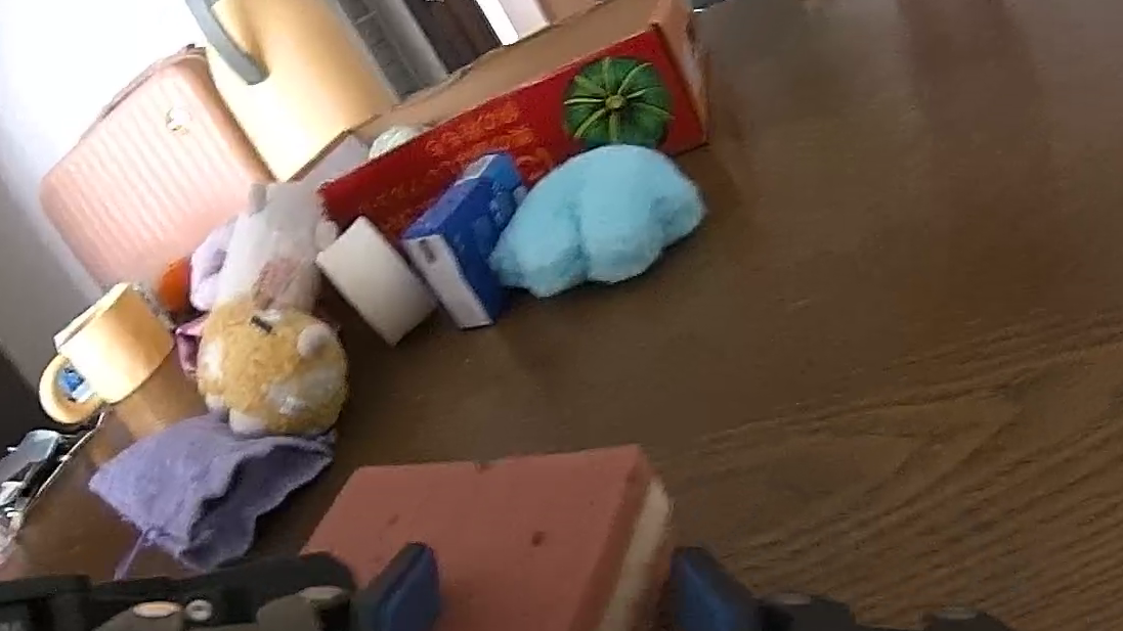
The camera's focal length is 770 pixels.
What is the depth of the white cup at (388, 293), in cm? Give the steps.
True size ≈ 5.7 cm
Edges: (337, 237), (417, 325)
Size in pixels = √((417 - 337)² + (325 - 237)²) = 119 px
Distance from the camera = focal length × true size / size in pixels = 770 × 5.7 / 119 = 36.9 cm
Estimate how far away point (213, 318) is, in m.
0.351
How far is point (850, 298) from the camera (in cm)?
23.0
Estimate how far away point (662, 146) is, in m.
0.391
